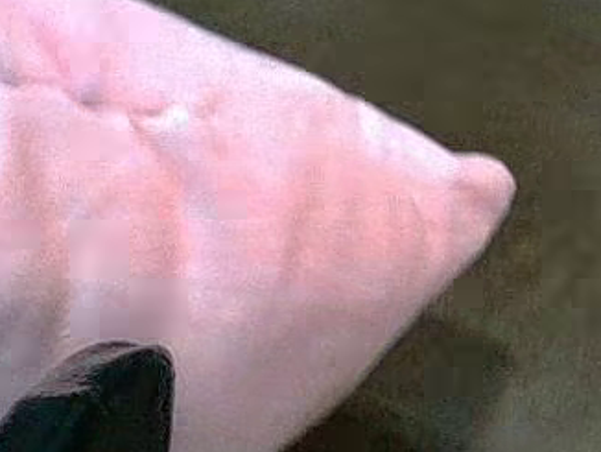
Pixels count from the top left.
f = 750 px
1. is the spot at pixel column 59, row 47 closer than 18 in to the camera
yes
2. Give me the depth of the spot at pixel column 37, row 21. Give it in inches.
approximately 8.0 in
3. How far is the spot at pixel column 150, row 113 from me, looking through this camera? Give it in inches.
approximately 7.6 in
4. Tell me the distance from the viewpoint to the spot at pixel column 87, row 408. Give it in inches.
approximately 3.0 in
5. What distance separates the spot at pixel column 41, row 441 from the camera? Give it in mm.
approximately 71 mm
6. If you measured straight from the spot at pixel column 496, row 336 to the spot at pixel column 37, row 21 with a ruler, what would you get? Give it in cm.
approximately 18.5 cm
